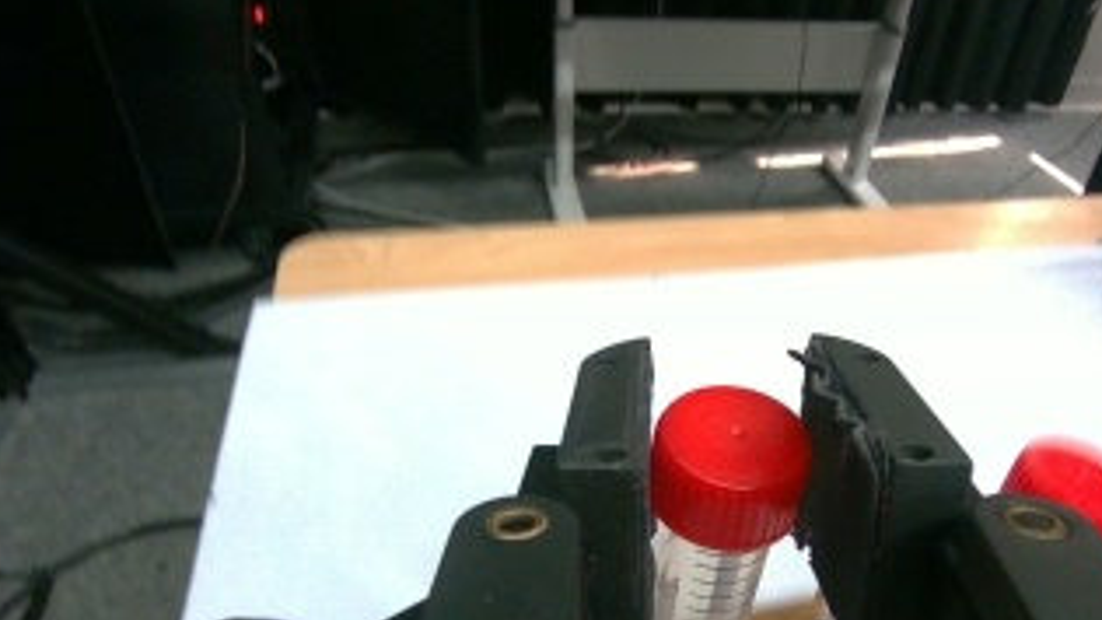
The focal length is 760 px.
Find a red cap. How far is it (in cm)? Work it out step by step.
Position in the image: (732, 450)
Edges: (713, 548), (744, 390)
Size in pixels = √((744 - 713)² + (548 - 390)²) = 161 px
Actual size ≈ 2.0 cm
Distance from the camera = focal length × actual size / size in pixels = 760 × 2.0 / 161 = 9.4 cm
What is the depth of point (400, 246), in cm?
45.0
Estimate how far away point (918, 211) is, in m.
0.545
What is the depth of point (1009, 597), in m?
0.061
